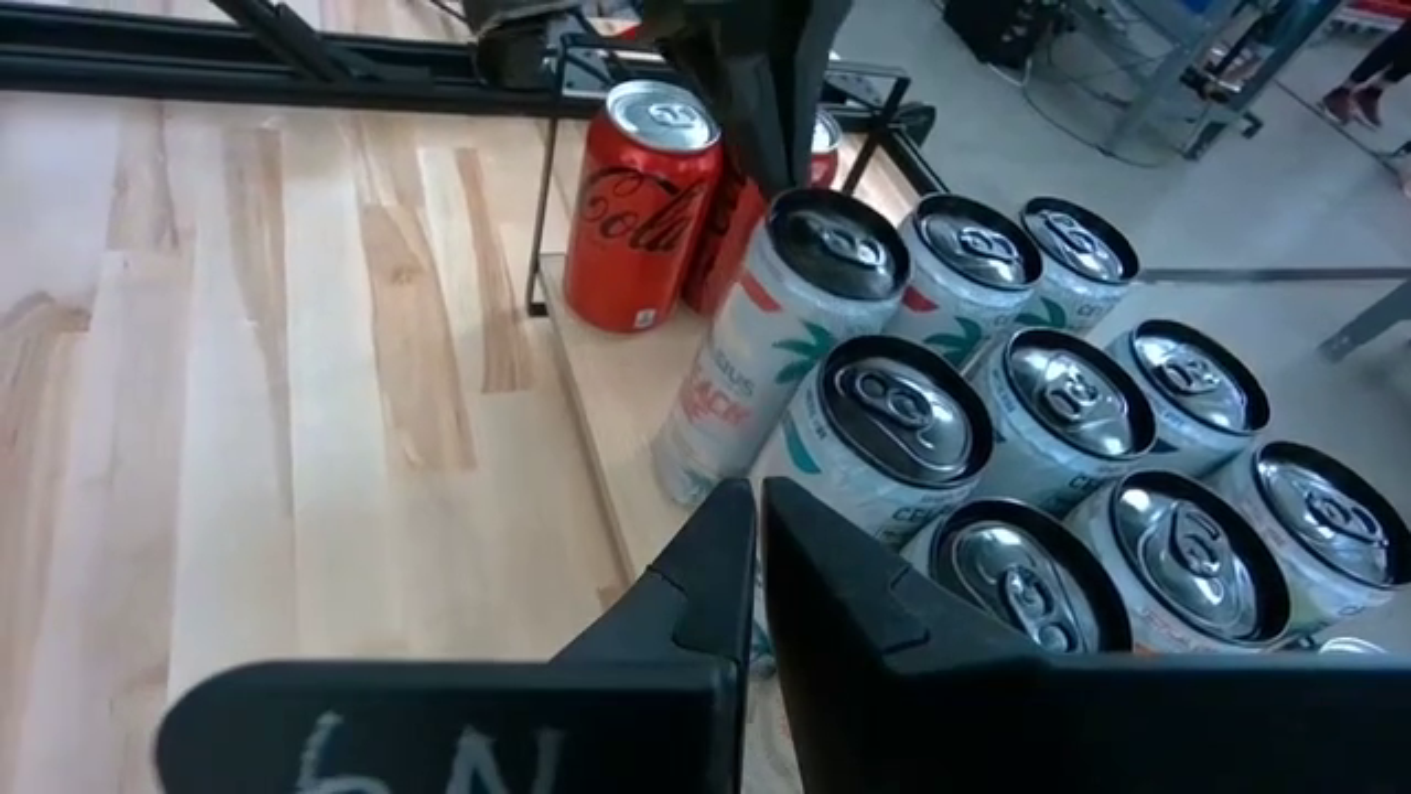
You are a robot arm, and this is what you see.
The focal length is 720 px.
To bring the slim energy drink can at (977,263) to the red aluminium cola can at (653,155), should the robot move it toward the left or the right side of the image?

left

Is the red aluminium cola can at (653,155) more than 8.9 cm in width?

no

